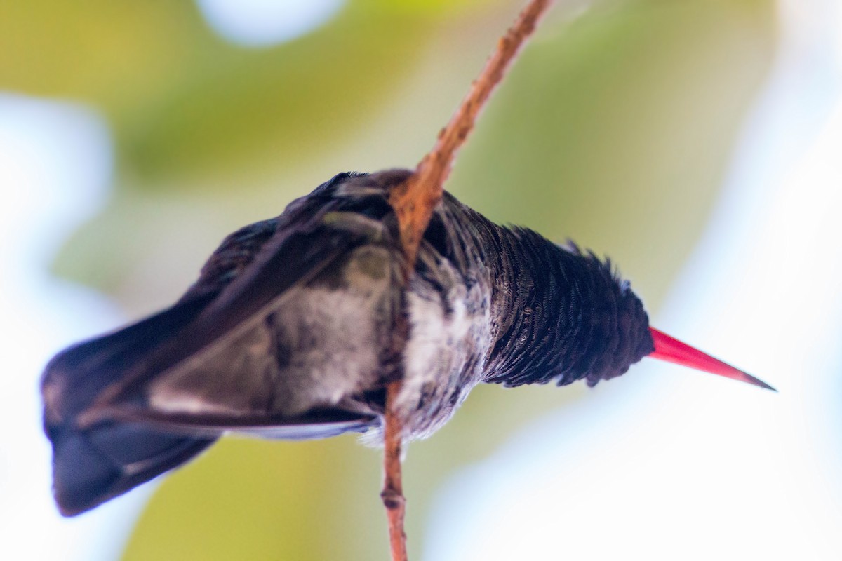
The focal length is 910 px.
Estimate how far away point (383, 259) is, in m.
0.103
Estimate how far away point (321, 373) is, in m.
0.104
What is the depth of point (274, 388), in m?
0.101
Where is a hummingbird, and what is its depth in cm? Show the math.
Location: (339, 336)
Edges: (46, 402), (627, 281)
Apparent size = √((627 − 46)² + (402 − 281)²) = 593 px
True size ≈ 6.8 cm
Distance = focal length × true size / apparent size = 910 × 6.8 / 593 = 10.4 cm
